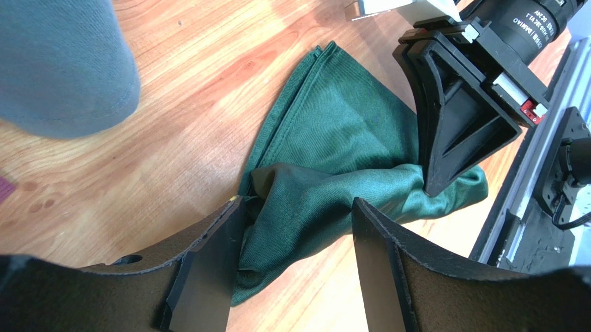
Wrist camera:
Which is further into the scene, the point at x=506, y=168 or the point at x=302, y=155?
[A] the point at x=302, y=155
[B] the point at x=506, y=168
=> B
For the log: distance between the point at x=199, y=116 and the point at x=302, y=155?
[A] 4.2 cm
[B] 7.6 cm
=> B
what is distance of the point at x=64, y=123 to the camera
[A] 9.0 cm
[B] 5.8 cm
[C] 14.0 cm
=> C
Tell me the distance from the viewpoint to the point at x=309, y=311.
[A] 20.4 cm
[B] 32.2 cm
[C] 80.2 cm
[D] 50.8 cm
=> A
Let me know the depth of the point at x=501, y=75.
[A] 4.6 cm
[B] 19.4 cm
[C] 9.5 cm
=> B
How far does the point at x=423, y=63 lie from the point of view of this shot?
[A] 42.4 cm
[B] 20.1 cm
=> B
